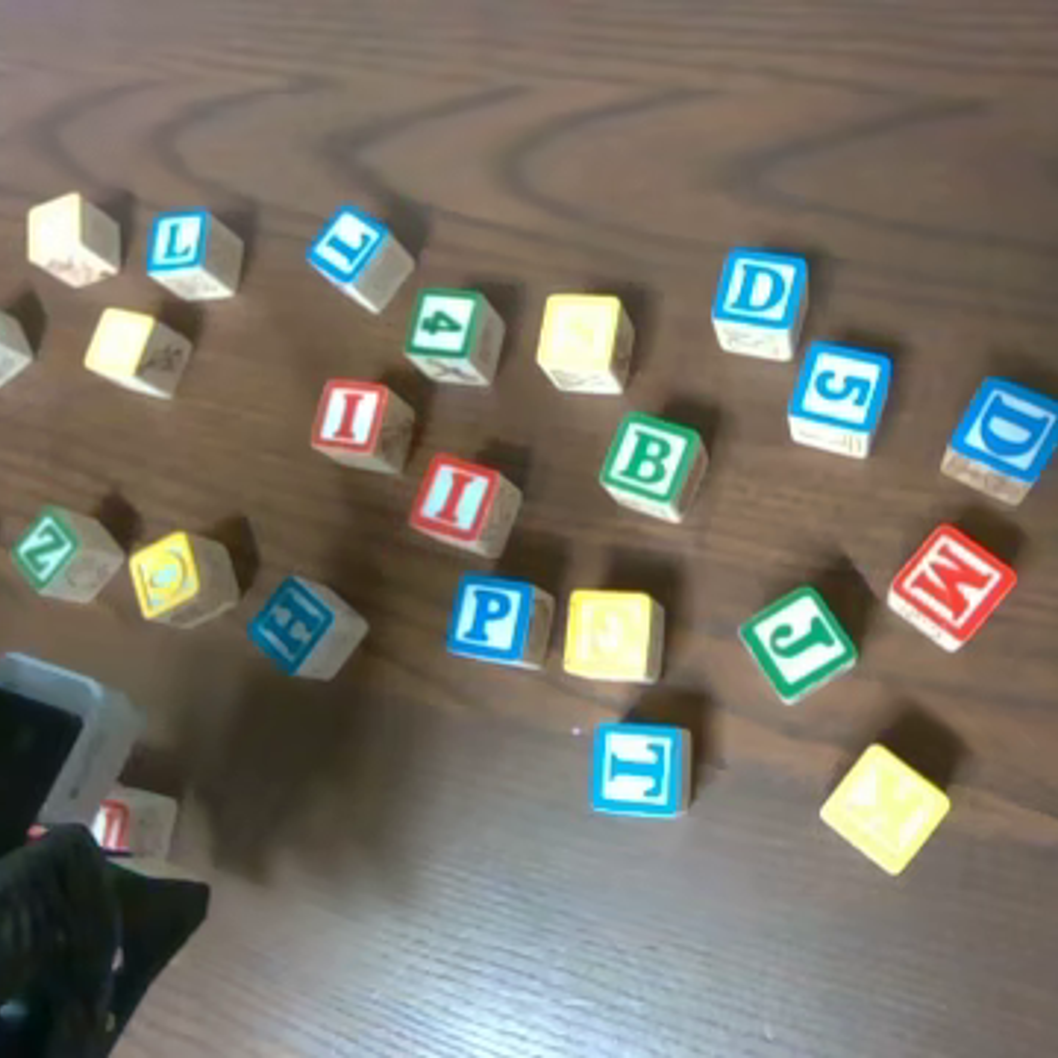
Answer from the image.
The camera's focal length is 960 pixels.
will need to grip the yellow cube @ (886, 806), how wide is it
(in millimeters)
31 millimeters
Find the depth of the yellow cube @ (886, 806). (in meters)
0.31 meters
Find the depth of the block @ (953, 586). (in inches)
12 inches
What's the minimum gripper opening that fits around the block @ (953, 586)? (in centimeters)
3 centimeters
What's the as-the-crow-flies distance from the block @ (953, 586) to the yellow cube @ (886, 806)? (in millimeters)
75 millimeters
